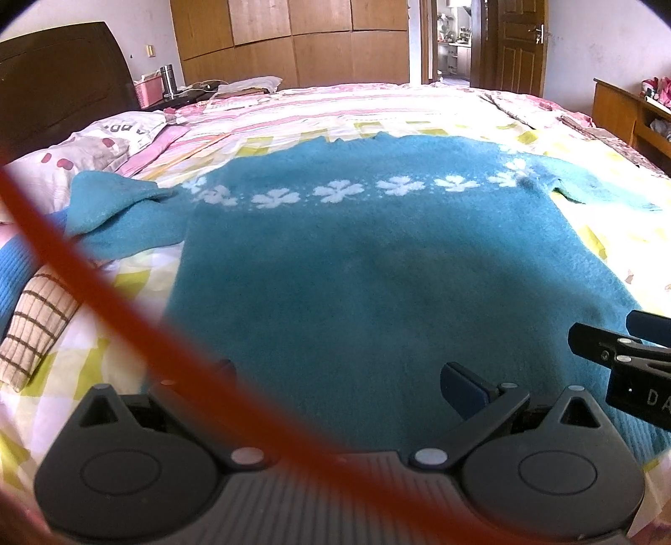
Query: Please tell me the depth of the spot at 519,106 as seen from the camera.
Result: 85.8 cm
Query: Please tell me the depth of the spot at 165,270 as seen from the camera.
Result: 29.2 cm
Query: Please tell me the depth of the spot at 378,24 as seen from the camera.
Result: 160.7 cm
Query: Please tell me the depth of the spot at 446,271 as seen from the camera.
Result: 24.7 cm
